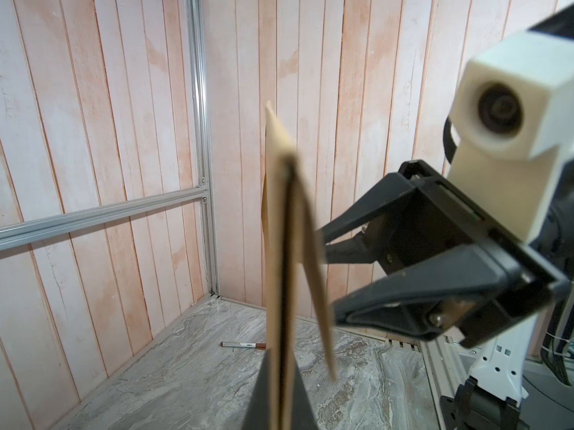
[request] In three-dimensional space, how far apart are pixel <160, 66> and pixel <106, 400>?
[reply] 78.5 centimetres
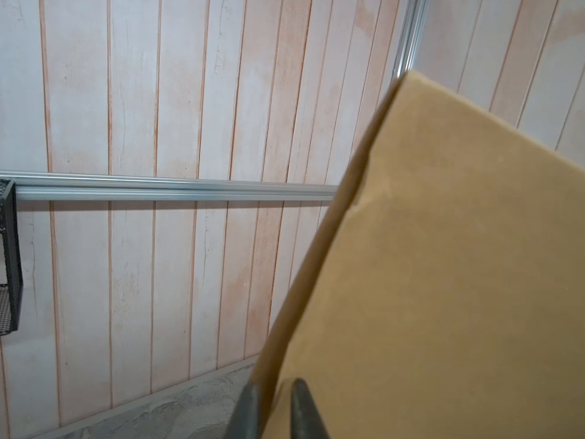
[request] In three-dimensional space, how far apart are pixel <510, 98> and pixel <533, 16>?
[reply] 13.4 centimetres
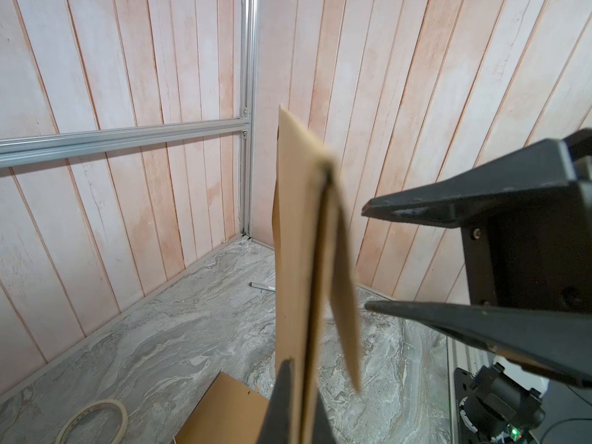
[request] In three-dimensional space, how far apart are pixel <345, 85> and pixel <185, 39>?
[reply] 39.8 centimetres
